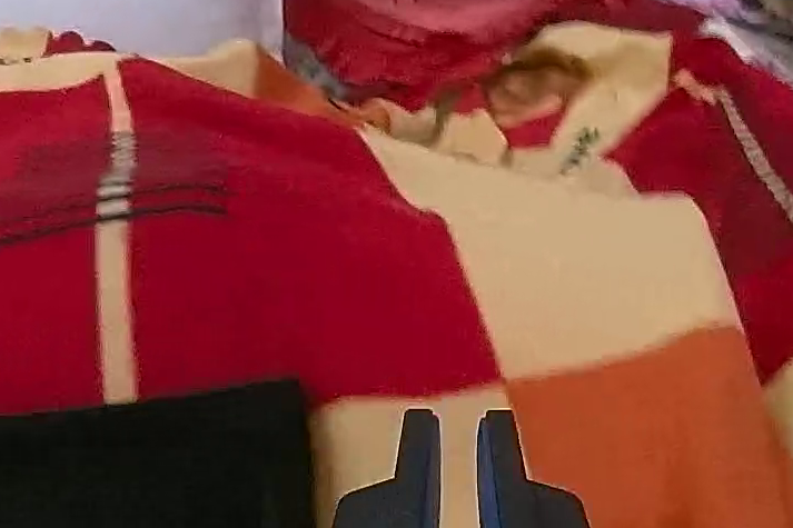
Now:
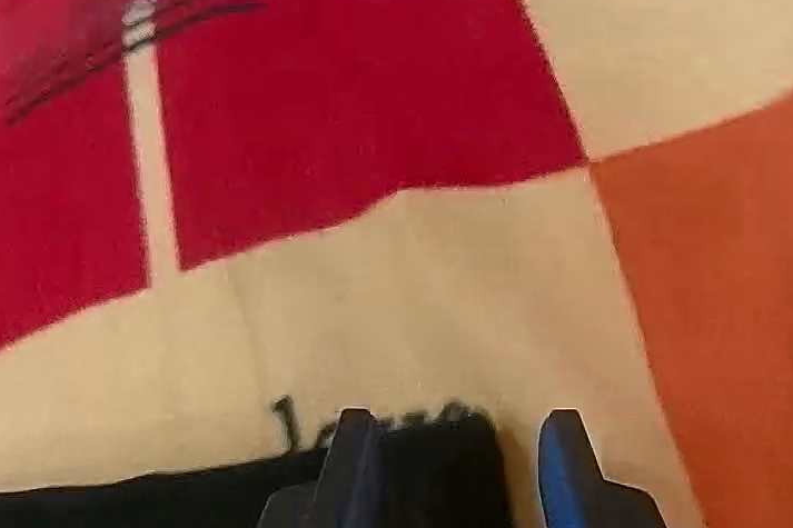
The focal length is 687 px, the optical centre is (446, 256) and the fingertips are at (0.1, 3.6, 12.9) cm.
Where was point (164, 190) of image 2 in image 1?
[126, 360]
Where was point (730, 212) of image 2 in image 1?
[617, 429]
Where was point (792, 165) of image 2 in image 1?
[667, 395]
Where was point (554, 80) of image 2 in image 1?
[478, 316]
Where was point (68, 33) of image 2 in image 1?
[18, 184]
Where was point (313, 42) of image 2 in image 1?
[276, 258]
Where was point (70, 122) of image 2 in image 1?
[32, 271]
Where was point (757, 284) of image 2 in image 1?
[638, 487]
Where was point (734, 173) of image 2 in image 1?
[620, 398]
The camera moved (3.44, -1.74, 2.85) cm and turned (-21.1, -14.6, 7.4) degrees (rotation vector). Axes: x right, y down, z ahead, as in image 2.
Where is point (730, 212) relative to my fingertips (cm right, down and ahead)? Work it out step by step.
In image 1: (617, 429)
Lens distortion: too large to triangulate
Depth by eye ≈ 15.2 cm
Right of the camera ≈ 6.7 cm
Down from the camera ≈ -1.0 cm
Offset = (right, down, depth) − fingertips = (6.7, -1.0, 15.2) − (0.1, 3.6, 12.9) = (6.6, -4.6, 2.3) cm
Between the fingers? no
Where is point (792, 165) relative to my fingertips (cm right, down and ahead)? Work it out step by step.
In image 1: (667, 395)
Lens distortion: too large to triangulate
Depth by eye ≈ 15.1 cm
Right of the camera ≈ 8.4 cm
Down from the camera ≈ -2.2 cm
Offset = (right, down, depth) − fingertips = (8.4, -2.2, 15.1) − (0.1, 3.6, 12.9) = (8.3, -5.8, 2.2) cm
Between the fingers? no
